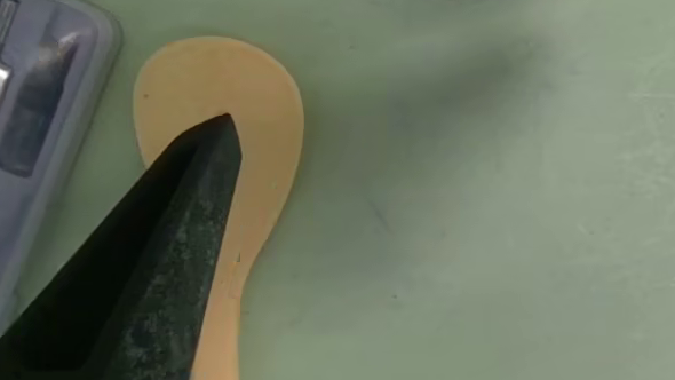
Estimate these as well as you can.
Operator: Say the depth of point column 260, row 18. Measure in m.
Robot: 0.193m
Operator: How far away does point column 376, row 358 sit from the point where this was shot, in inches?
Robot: 8.1in
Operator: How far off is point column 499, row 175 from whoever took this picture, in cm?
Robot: 19.4cm
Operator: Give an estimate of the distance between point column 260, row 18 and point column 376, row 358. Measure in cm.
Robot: 9.6cm
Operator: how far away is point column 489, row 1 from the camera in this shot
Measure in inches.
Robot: 7.4in
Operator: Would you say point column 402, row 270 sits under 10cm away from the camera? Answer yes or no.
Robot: no
